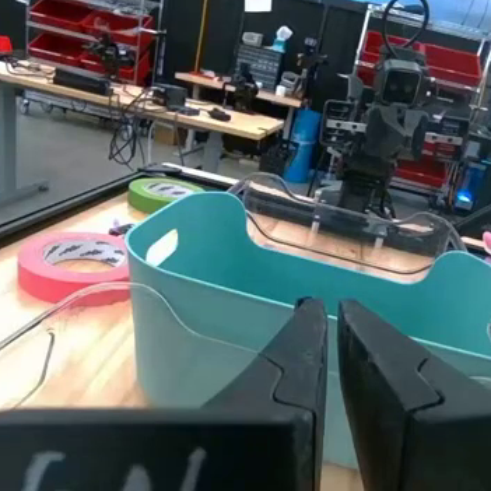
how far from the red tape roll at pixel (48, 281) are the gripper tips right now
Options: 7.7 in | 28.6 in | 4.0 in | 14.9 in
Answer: 14.9 in
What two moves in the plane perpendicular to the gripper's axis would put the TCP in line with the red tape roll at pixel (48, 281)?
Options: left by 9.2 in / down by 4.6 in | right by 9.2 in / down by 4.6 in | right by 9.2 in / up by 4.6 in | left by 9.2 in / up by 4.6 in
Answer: left by 9.2 in / down by 4.6 in
